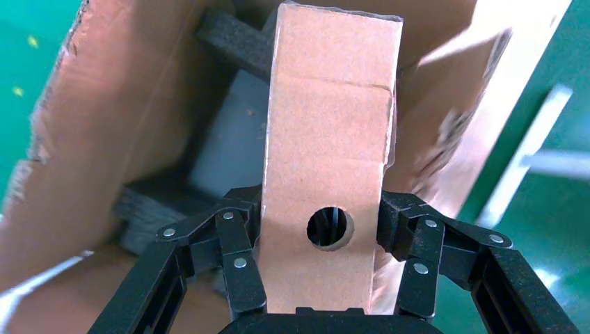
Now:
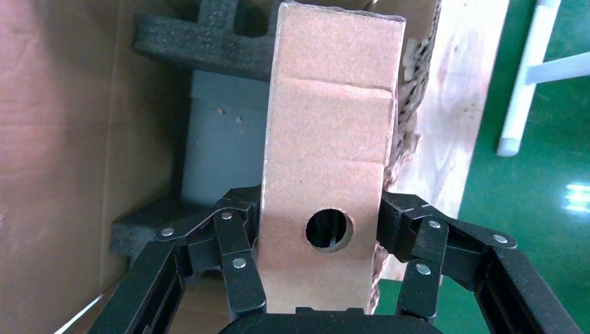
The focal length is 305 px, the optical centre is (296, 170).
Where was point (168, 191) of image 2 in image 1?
[176, 170]
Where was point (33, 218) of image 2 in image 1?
[68, 163]
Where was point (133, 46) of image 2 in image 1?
[195, 33]
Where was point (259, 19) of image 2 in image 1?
hidden
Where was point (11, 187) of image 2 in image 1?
[63, 130]
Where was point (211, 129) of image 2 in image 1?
[235, 125]
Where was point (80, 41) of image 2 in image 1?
[159, 18]
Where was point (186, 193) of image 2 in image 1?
[194, 176]
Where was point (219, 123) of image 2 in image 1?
[245, 122]
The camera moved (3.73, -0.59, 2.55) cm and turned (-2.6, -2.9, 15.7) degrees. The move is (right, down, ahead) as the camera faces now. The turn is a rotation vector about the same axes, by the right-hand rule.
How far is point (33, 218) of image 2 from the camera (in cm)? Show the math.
Same point in image 1: (68, 163)
Lens distortion: small
Without the rotation = (68, 163) rotated by (2.6, 2.9, -15.7) degrees = (96, 207)
Shift in x = 96 − 33 = 63 px
Pixels from centre = 96 − 296 = -200 px
Depth = (focal length × move right − pixels from centre × move ahead) / shift = (305 × 3.73 − (-200) × 2.55) / 63 = (1137.65 − (-510)) / 63 = 1647.65 / 63 = 26.2 cm
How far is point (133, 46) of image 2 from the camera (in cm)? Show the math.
Same point in image 1: (195, 33)
Lens distortion: small
Without the rotation = (195, 33) rotated by (2.6, 2.9, -15.7) degrees = (175, 50)
Shift in x = 175 − 133 = 42 px
Pixels from centre = 175 − 296 = -121 px
Depth = (focal length × move right − pixels from centre × move ahead) / shift = (305 × 3.73 − (-121) × 2.55) / 42 = (1137.65 − (-308.55)) / 42 = 1446.2 / 42 = 34.4 cm
